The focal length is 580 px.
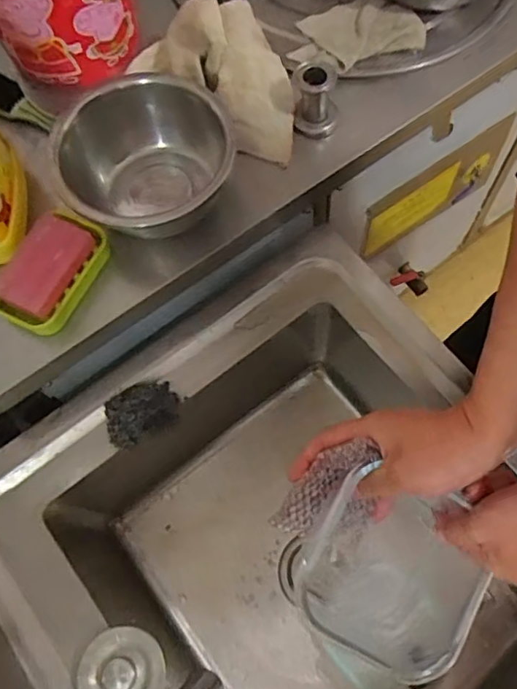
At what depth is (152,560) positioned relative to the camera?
0.857 metres

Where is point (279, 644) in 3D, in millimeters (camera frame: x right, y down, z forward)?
(33, 425, 822)

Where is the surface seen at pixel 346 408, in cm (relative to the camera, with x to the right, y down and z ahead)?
(14.5, 10.4, 92.9)

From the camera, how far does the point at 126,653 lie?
580 millimetres

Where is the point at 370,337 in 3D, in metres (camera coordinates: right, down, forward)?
(0.140, -0.009, 0.708)

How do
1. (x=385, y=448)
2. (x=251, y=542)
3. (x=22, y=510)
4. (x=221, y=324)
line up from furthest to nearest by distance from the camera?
(x=251, y=542), (x=221, y=324), (x=22, y=510), (x=385, y=448)

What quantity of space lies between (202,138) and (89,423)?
1.126 ft

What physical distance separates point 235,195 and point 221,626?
585 millimetres

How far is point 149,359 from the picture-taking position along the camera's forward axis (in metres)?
0.724

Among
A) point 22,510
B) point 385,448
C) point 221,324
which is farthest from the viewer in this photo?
point 221,324

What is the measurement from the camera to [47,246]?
64.0 cm

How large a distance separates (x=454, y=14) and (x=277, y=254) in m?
0.395

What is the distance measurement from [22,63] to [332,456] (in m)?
0.619

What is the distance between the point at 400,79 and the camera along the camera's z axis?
73.7 centimetres

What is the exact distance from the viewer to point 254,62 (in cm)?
68.2

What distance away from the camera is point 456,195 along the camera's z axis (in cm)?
103.6

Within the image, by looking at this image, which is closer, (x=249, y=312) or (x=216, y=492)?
(x=249, y=312)

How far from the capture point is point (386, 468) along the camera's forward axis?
439mm

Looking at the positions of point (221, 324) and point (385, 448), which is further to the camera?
point (221, 324)

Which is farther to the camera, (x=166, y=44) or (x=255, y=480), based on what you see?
(x=255, y=480)

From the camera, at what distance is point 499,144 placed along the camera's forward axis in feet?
3.275

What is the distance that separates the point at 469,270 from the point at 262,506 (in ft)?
3.059

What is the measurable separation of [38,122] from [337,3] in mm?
434
